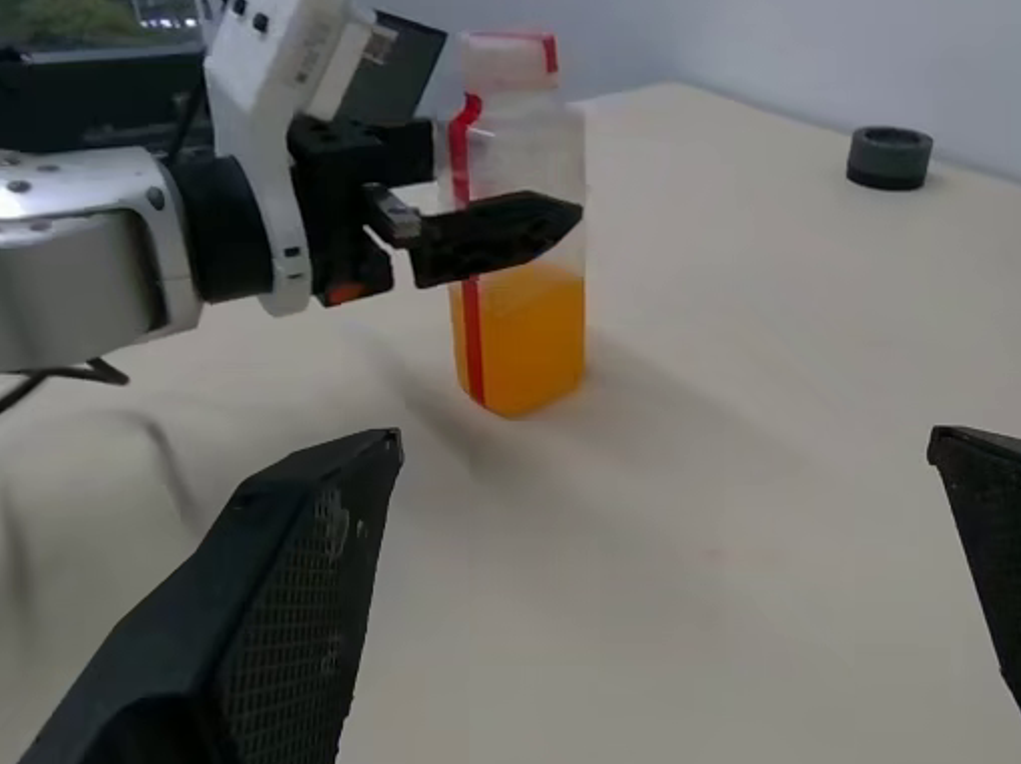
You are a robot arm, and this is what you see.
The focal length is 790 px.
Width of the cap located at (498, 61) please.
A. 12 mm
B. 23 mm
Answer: B
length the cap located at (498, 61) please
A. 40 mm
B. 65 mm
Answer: A
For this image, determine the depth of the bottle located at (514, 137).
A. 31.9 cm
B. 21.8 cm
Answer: A
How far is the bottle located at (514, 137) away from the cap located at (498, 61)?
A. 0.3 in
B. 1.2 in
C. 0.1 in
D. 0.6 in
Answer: B
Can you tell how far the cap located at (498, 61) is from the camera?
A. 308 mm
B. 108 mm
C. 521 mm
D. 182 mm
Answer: A
